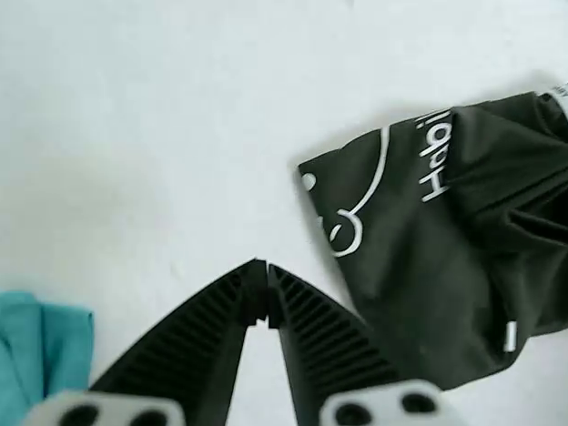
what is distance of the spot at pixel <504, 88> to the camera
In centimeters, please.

23.3 cm

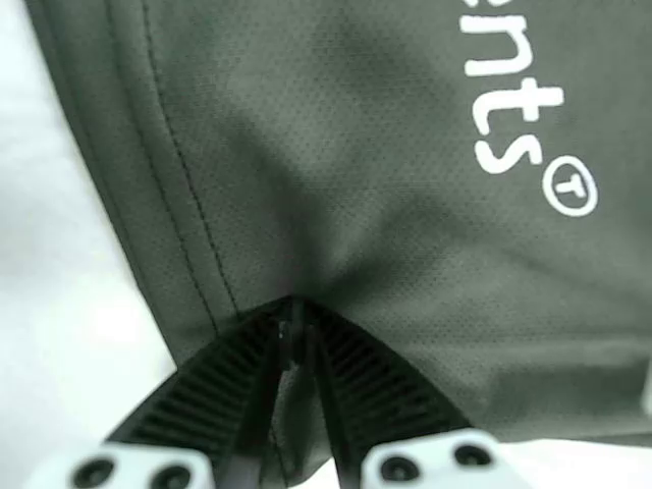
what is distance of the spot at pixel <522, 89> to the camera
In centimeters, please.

10.1 cm

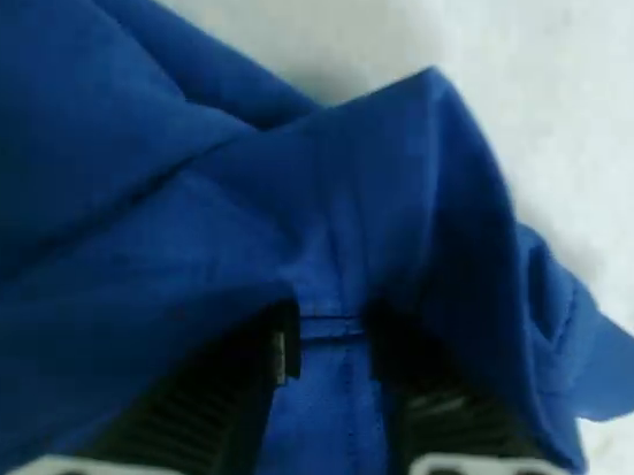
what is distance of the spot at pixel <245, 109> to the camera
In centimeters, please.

11.6 cm

